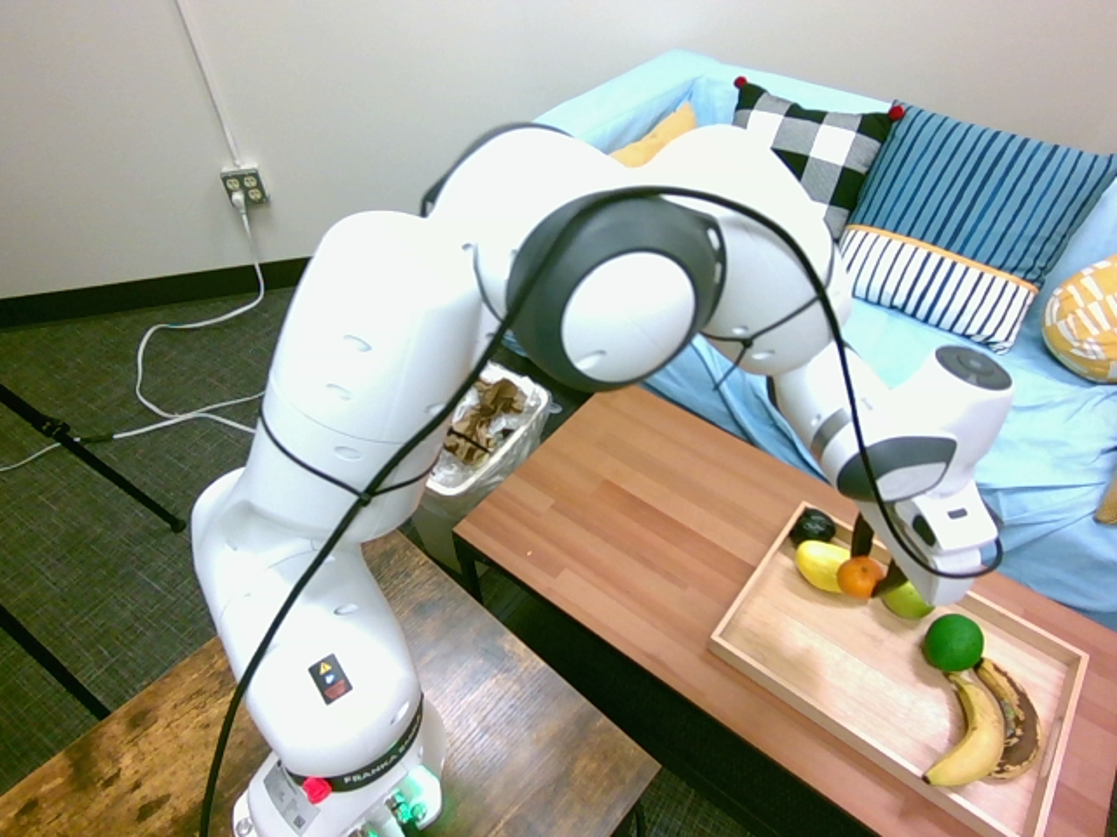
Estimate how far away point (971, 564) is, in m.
0.67
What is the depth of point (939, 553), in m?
0.67
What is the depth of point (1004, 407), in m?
0.61
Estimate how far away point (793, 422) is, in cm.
67.4
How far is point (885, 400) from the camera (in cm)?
61.2
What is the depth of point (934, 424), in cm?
60.1
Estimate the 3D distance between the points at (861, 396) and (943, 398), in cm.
6.5
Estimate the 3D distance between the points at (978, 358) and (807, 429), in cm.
15.5
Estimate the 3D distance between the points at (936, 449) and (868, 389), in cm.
7.6
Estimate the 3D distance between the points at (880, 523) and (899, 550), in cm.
3.8
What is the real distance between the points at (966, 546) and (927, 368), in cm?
18.8
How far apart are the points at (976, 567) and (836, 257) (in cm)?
41.1
